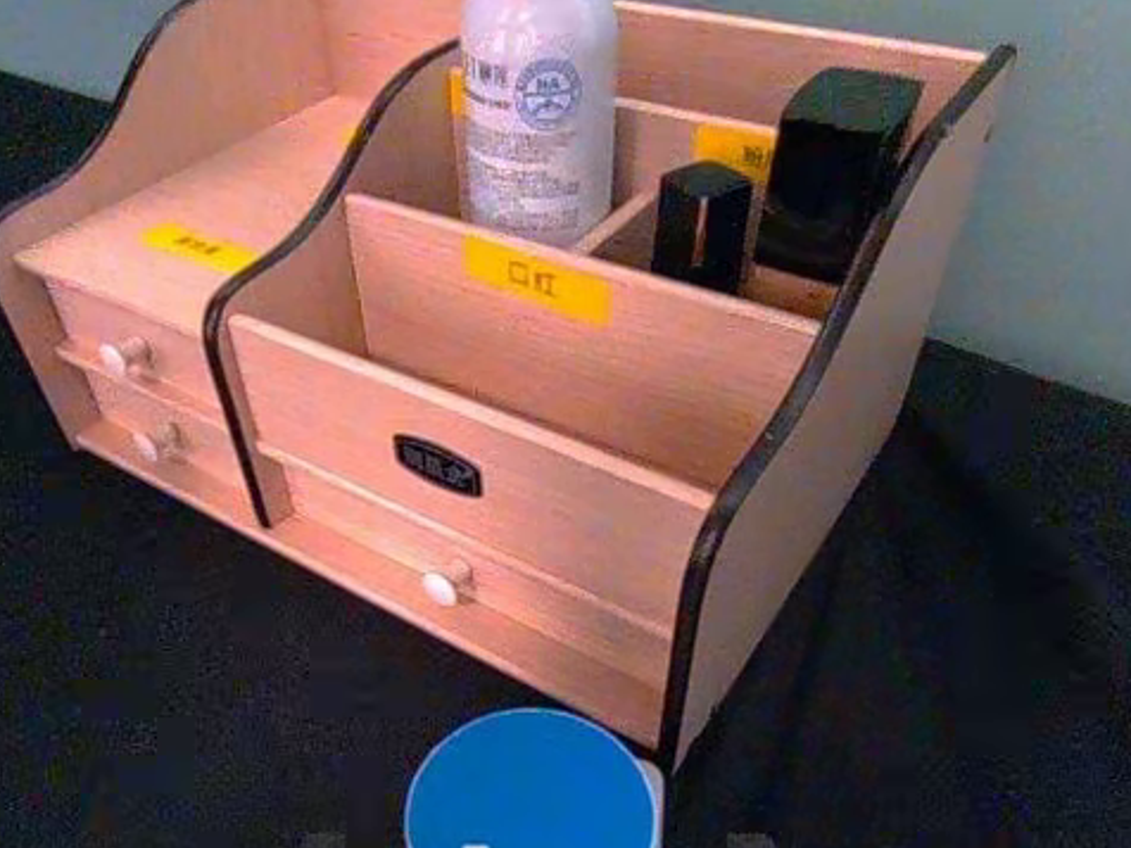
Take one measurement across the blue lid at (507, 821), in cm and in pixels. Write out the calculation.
Actual span: about 5.2 cm
Opposite edges: (407, 821), (654, 821)
Span in pixels = 654 - 407 = 247 px
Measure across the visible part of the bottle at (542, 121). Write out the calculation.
Actual span: about 4.2 cm
Opposite edges: (466, 121), (614, 121)
Span in pixels = 614 - 466 = 148 px
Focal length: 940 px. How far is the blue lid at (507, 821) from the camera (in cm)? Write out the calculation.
Depth = focal length * actual span / span in pixels = 940 * 5.2 / 247 = 19.8 cm
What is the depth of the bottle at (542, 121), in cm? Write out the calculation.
Depth = focal length * actual span / span in pixels = 940 * 4.2 / 148 = 26.7 cm
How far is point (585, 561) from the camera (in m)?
0.248
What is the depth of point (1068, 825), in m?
0.245
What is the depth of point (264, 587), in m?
0.324
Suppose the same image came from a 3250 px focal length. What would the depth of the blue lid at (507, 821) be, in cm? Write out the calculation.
Depth = focal length * actual span / span in pixels = 3250 * 5.2 / 247 = 68.4 cm
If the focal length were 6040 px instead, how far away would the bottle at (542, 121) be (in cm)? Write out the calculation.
Depth = focal length * actual span / span in pixels = 6040 * 4.2 / 148 = 171.4 cm
